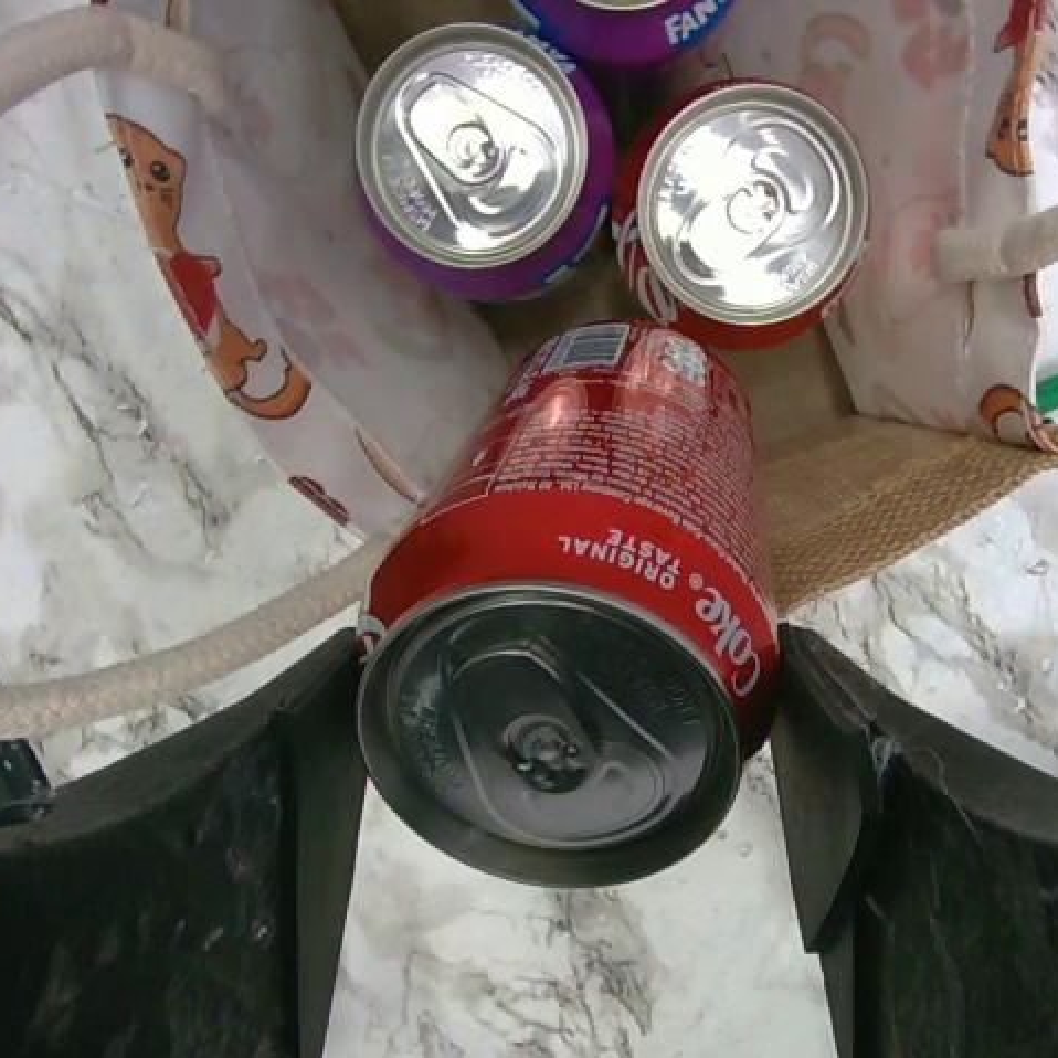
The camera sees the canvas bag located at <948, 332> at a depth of 0.20 m.
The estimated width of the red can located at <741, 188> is 0.06 m.
